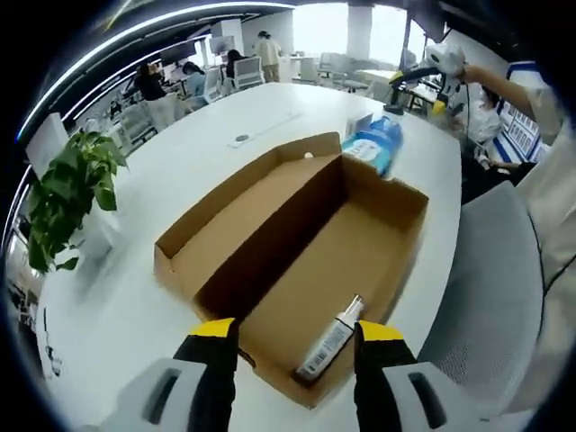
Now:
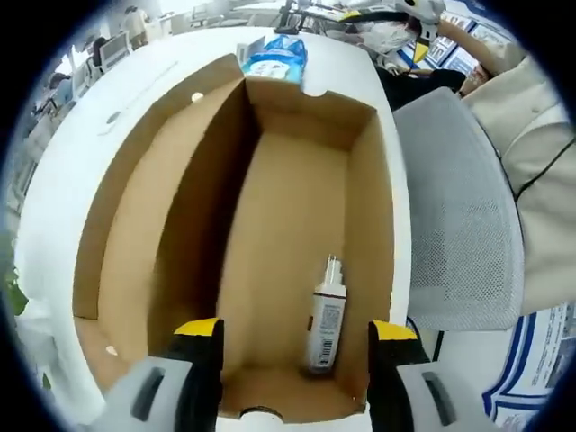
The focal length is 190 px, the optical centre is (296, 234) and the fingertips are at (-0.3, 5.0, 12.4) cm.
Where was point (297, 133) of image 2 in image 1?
[370, 207]
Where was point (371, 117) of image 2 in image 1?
[424, 206]
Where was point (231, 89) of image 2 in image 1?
[329, 161]
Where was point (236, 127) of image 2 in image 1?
[326, 189]
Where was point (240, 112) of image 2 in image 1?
[333, 179]
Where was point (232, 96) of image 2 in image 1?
[328, 167]
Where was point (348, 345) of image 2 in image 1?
[337, 363]
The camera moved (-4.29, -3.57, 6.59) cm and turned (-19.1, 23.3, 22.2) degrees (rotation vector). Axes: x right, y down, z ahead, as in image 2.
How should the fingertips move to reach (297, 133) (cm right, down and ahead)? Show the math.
Same point in image 1: (370, 207)
Lens distortion: too large to triangulate
Depth by eye: about 22.5 cm
Right of the camera: about 0.1 cm
Down from the camera: about -13.3 cm
Offset = (right, down, depth) - fingertips = (0.1, -13.3, 22.5) - (-0.3, 5.0, 12.4) = (0.4, -18.3, 10.1) cm
Between the fingers? no
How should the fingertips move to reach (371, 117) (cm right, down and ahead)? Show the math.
Same point in image 1: (424, 206)
Lens distortion: too large to triangulate
Depth by eye: about 17.7 cm
Right of the camera: about 8.6 cm
Down from the camera: about -13.6 cm
Offset = (right, down, depth) - fingertips = (8.6, -13.6, 17.7) - (-0.3, 5.0, 12.4) = (8.9, -18.6, 5.3) cm
Between the fingers? no
